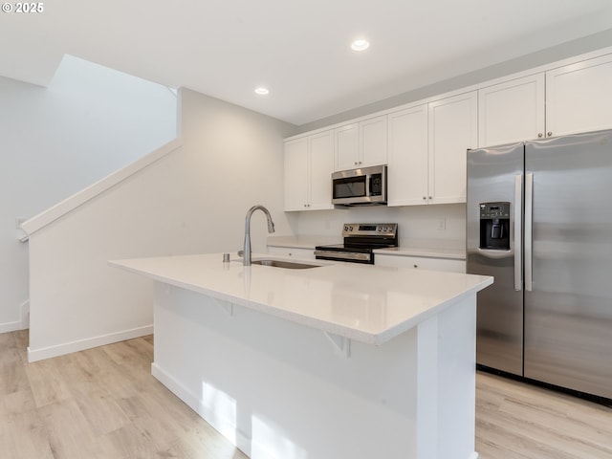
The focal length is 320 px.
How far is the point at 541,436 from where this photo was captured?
167 centimetres

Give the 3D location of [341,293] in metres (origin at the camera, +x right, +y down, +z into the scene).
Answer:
(0.13, 0.24, 1.18)

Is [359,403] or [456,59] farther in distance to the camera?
[456,59]

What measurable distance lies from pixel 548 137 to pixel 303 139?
107 inches

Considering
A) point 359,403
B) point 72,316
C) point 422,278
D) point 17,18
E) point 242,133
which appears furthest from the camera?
point 242,133

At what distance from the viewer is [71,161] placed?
363 centimetres

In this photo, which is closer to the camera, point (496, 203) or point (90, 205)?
point (496, 203)

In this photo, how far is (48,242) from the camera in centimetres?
270

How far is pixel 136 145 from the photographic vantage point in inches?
163

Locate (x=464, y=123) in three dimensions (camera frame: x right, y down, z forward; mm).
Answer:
(1417, -946, 2828)

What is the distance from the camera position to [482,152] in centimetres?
240

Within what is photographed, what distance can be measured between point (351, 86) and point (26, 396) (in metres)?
3.75

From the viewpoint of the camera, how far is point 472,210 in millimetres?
2441

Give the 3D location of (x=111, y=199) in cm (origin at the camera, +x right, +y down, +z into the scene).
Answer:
(-186, -29, 302)

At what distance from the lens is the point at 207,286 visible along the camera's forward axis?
1322 mm

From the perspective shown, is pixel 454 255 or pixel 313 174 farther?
pixel 313 174

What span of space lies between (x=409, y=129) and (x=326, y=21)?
1365mm

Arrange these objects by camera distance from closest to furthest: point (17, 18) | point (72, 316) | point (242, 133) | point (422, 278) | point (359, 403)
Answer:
point (359, 403) → point (422, 278) → point (17, 18) → point (72, 316) → point (242, 133)

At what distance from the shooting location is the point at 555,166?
6.86 ft

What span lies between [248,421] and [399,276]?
1.04 m

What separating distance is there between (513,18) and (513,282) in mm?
1891

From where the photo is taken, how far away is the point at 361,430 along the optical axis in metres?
1.13

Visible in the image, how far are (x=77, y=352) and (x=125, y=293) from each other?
613 millimetres
